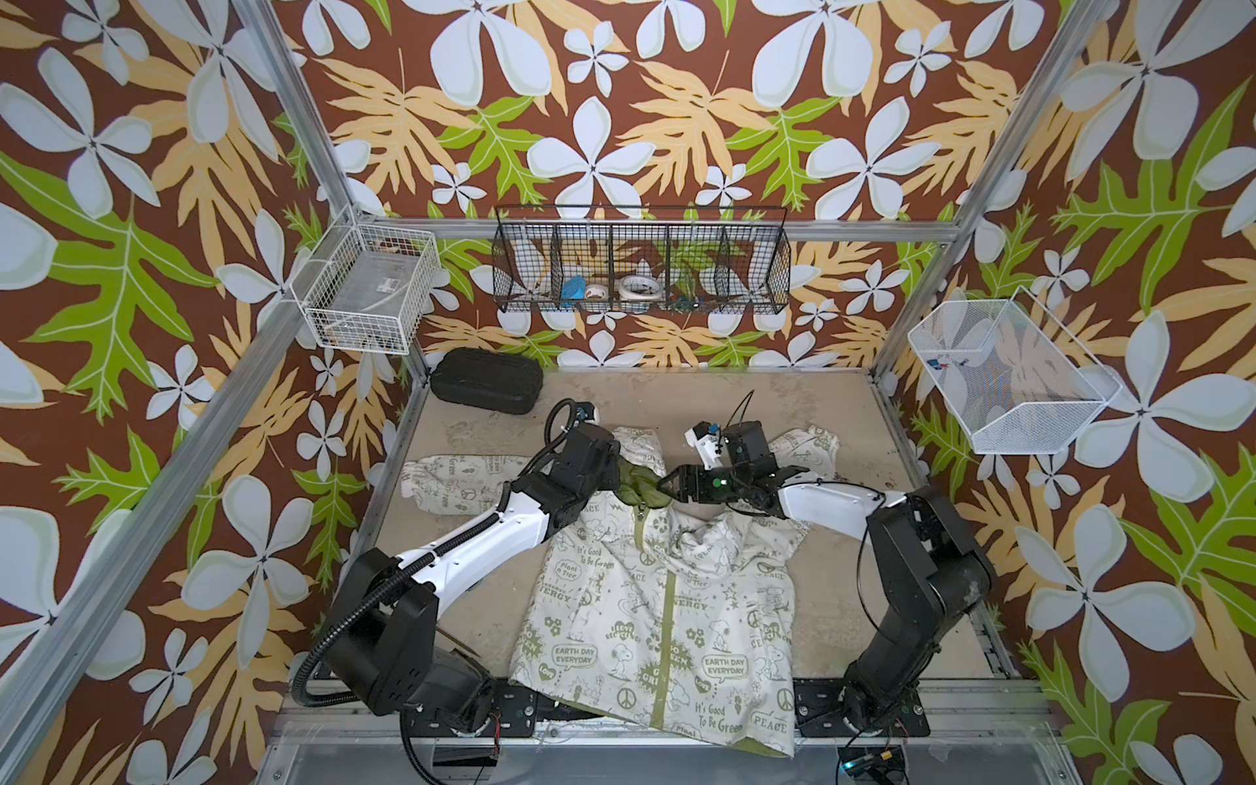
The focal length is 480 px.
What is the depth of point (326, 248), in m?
0.86
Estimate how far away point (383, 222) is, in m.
0.94
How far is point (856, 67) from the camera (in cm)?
75.3
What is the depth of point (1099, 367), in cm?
66.9
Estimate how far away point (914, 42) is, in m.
0.73
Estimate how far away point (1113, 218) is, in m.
0.67
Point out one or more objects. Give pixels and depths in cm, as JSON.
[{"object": "small green circuit board", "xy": [889, 759], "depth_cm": 73.2}, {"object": "white tape roll", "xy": [632, 287], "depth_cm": 100.4}, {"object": "white mesh basket", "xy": [1014, 378], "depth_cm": 82.9}, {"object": "black wire basket", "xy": [590, 260], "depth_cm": 99.7}, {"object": "black base rail", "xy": [830, 708], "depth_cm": 74.2}, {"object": "black zippered case", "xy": [470, 377], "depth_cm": 114.4}]
